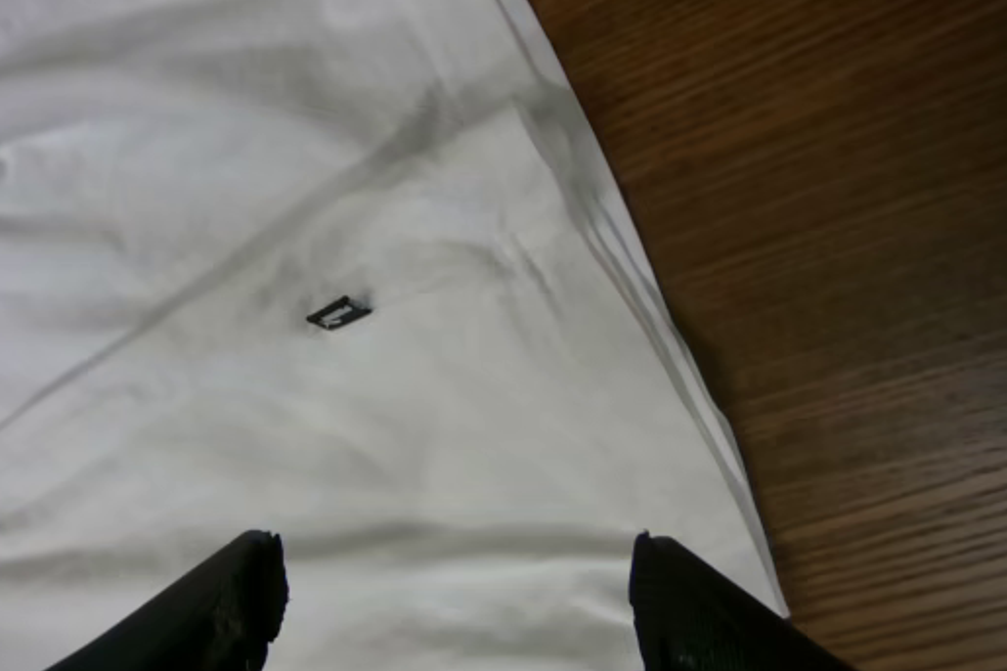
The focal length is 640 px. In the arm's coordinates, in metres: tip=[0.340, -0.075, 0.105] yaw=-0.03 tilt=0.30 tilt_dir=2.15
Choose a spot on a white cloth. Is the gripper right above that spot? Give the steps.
White cloth: pixel (186, 157)
Spot straight below the gripper: (521, 371)
Gap right in the image ≈ -0.115 m
Gap up in the image ≈ 0.070 m
Image right, in the arm's axes = (cos(yaw), sin(yaw)) = (cos(-0.03), sin(-0.03)) = (1.000, -0.030)
Image up, in the arm's axes = (-sin(yaw), cos(yaw)) = (0.030, 1.000)
Move = gap right × image right + gap up × image up = -0.115 × (1.000, -0.030) + 0.070 × (0.030, 1.000) = (-0.113, 0.073) m
Goal = tip + move = (0.340, -0.075) + (-0.113, 0.073) = (0.227, -0.002) m
Length of the move = √((-0.113)² + 0.073²) = 0.135 m
Lined up (within 0.02 m)? 0.135 ≥ 0.02, so no
